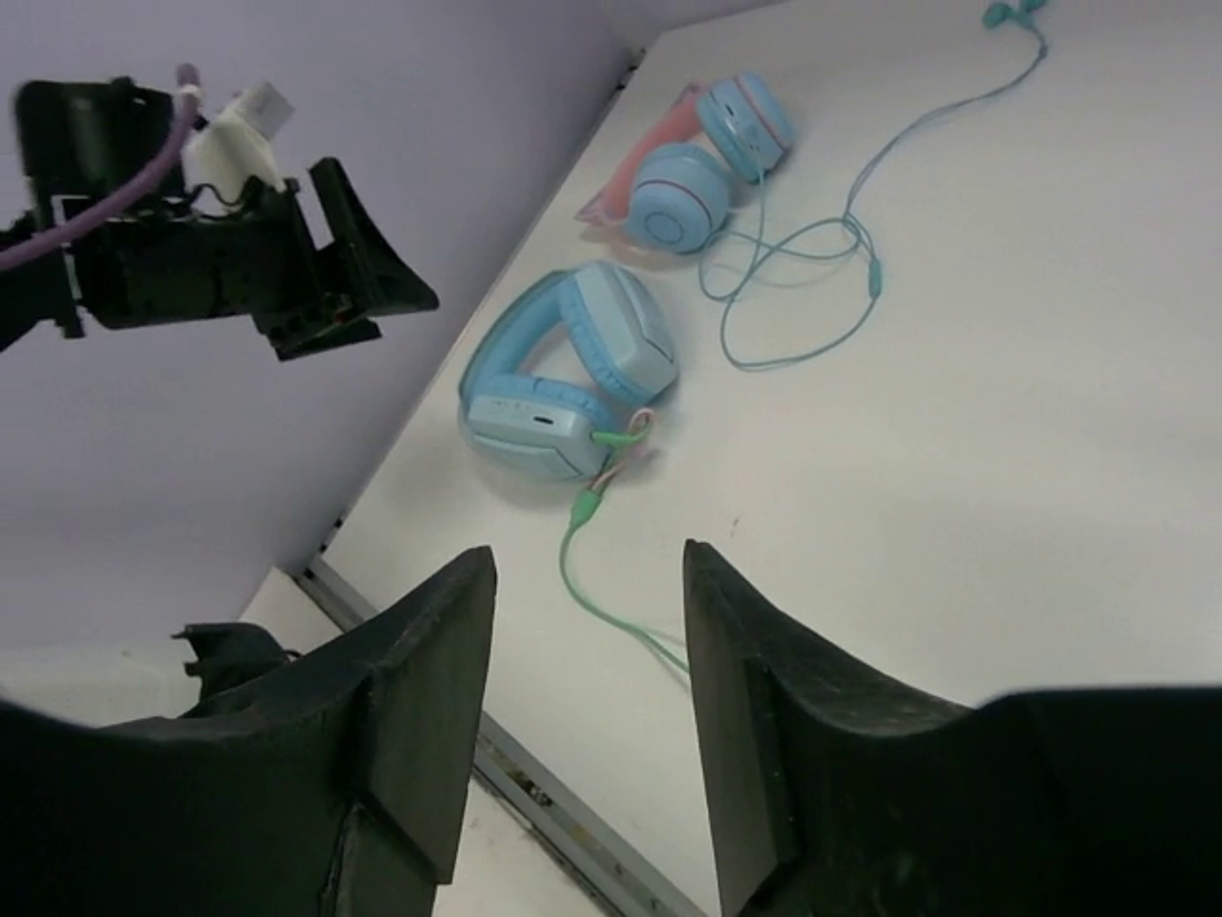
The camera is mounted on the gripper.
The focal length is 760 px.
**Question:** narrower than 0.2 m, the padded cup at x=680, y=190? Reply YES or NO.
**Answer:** YES

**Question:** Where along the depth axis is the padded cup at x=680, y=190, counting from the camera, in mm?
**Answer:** 569 mm

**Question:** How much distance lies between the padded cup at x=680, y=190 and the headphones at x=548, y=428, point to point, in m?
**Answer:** 0.216 m

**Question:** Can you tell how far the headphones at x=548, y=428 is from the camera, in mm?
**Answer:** 505 mm

